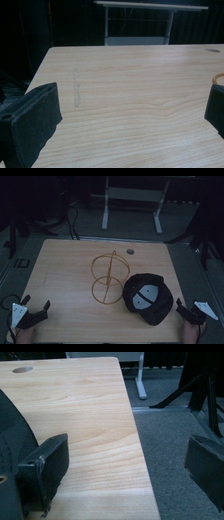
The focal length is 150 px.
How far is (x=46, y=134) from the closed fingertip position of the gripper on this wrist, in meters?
0.062

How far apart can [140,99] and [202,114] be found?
0.092m

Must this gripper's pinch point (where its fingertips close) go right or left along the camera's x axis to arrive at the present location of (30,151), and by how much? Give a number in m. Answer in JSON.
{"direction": "left", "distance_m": 0.049}

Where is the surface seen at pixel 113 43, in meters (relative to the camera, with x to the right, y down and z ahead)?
(0.014, -0.482, 1.826)

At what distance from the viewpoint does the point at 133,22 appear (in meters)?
1.878

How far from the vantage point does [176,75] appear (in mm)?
325

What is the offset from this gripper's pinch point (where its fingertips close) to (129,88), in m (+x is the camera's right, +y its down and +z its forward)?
(0.018, 0.001, 0.159)

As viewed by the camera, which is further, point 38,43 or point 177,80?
point 38,43

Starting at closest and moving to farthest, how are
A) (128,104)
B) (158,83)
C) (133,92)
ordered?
1. (128,104)
2. (133,92)
3. (158,83)

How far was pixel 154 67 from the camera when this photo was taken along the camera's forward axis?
36.6cm

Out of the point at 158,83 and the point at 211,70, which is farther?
the point at 211,70

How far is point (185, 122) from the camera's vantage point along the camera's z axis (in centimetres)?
19.6

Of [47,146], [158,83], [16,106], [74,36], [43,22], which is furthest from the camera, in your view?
[74,36]

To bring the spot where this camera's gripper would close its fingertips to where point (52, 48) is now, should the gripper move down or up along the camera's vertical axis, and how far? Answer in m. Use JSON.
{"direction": "up", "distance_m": 0.120}

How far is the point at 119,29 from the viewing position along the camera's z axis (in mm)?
1854

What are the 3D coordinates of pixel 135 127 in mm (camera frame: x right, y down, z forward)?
(29, 54, 188)

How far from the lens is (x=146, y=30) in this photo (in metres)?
1.960

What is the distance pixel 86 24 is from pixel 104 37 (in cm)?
24.4

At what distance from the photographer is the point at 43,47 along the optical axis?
1370mm

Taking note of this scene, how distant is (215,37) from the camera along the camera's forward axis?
142.7cm

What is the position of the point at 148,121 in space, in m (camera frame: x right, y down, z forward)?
(0.047, 0.049, 0.197)

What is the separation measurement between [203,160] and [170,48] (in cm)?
46.2

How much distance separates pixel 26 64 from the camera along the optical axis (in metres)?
1.309

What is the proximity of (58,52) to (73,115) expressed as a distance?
299mm

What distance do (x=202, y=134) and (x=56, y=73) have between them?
0.280m

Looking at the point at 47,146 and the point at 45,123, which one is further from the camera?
the point at 47,146

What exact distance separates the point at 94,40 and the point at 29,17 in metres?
0.665
